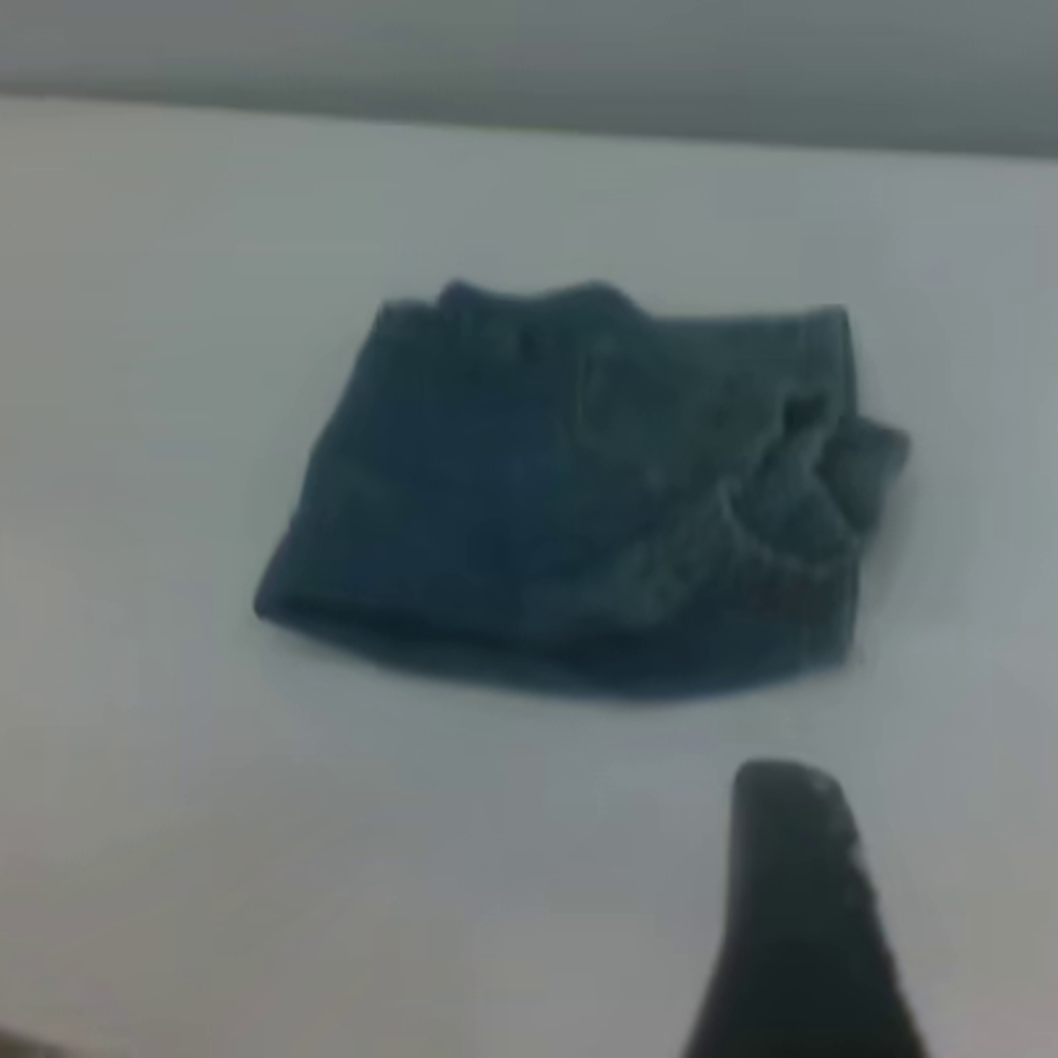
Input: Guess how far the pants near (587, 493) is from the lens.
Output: 68.9 cm
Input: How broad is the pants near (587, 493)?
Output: 26.4 cm
